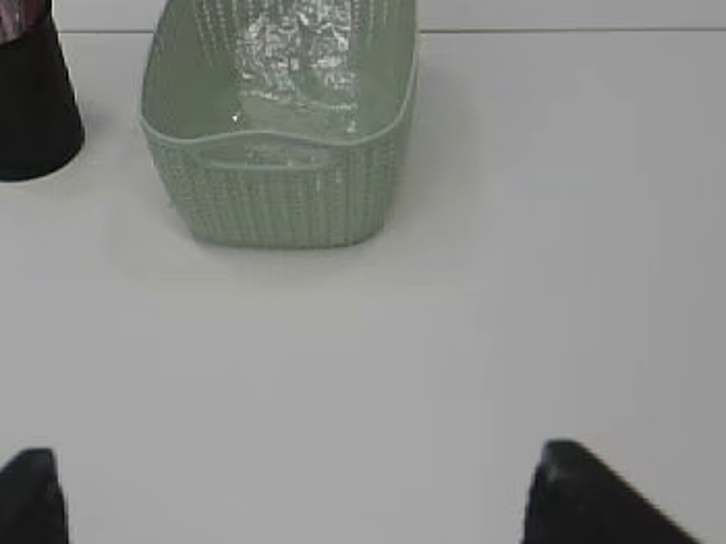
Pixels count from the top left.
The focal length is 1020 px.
### From the fingertips, how far forward (along the gripper axis) is the basket at (249, 183)? Reply in plain English.
Around 16.4 inches to go.

